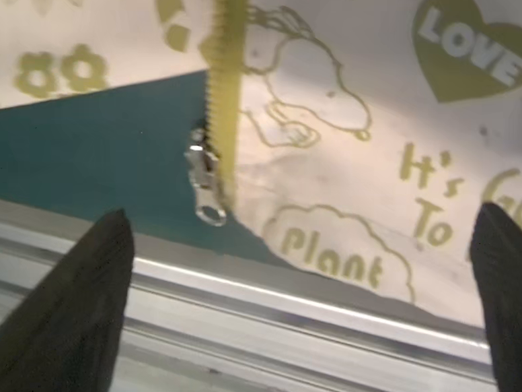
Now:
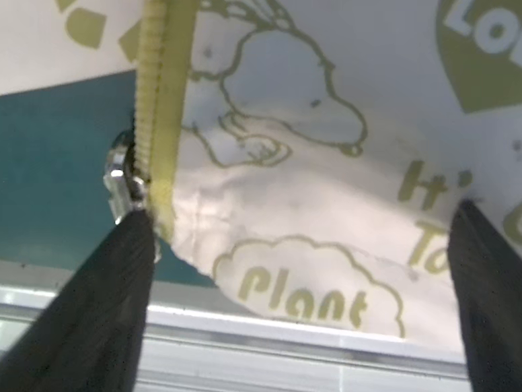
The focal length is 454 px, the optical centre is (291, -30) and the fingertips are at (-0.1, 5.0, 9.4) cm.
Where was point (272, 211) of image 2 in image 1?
[306, 184]
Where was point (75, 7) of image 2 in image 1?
[171, 23]
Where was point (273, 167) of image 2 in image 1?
[306, 148]
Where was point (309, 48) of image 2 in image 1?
[325, 52]
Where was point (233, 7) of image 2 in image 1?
[271, 21]
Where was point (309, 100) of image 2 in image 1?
[326, 91]
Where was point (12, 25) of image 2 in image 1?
[131, 36]
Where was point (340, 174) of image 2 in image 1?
[355, 155]
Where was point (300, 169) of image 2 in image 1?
[326, 150]
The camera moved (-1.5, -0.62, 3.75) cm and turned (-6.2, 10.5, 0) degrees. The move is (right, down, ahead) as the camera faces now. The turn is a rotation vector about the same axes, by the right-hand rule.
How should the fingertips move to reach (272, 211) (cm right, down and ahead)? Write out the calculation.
In image 1: (306, 184)
Lens distortion: small
With the camera's turn undone = (306, 184) rotated by (6.2, -10.5, 0) degrees = (223, 128)
Parallax in y = 128 − 211 = -83 px
Pixels from centre = 128 − (-30) = 158 px
Depth = (focal length × move down − pixels from centre × move ahead) ÷ parallax = (454 × (-0.62) − 158 × 3.75) ÷ (-83) = (-281.48 − 592.5) ÷ (-83) = -873.98 ÷ (-83) = 10.5 cm
Right of the camera ≈ -0.4 cm
Down from the camera ≈ 5.2 cm
Offset = (right, down, depth) − fingertips = (-0.4, 5.2, 10.5) − (-0.1, 5.0, 9.4) = (-0.3, 0.2, 1.1) cm
Between the fingers? maybe
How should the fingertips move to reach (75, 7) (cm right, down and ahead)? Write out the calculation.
In image 1: (171, 23)
Lens distortion: small, but non-square pixels can throw off triangulation
Depth by eye ≈ 9.3 cm
Right of the camera = (x − centre x) × depth ÷ focal length = (75 − 291) × 9.3 ÷ 454 = -4.4 cm
Down from the camera = (y − centre y) × depth ÷ focal length = (7 − (-30)) × 9.3 ÷ 454 = 0.8 cm
Offset = (right, down, depth) − fingertips = (-4.4, 0.8, 9.3) − (-0.1, 5.0, 9.4) = (-4.3, -4.2, -0.1) cm
Between the fingers? no
